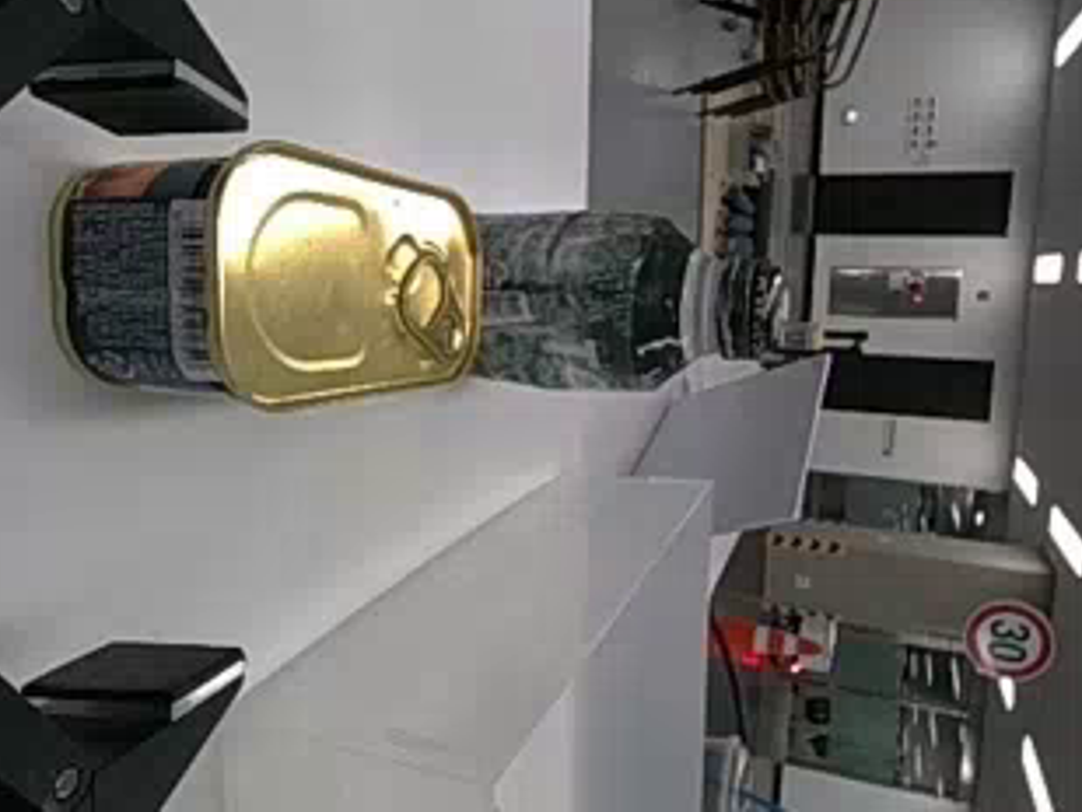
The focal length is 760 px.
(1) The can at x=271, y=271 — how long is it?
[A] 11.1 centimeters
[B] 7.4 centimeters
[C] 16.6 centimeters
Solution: A
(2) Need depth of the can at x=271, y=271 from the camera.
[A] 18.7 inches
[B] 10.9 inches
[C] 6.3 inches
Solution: C
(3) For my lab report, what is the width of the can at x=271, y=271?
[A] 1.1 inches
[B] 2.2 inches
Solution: B
